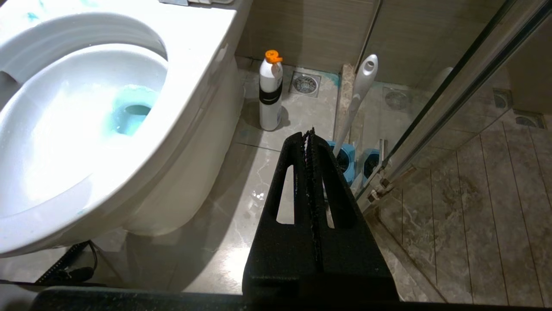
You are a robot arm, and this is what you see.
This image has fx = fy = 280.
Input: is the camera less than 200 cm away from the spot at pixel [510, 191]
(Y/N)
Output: Y.
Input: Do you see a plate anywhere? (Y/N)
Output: N.
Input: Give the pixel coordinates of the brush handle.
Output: [360, 95]
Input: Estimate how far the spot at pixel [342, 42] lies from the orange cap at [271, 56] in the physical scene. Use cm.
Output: About 34.4 cm.
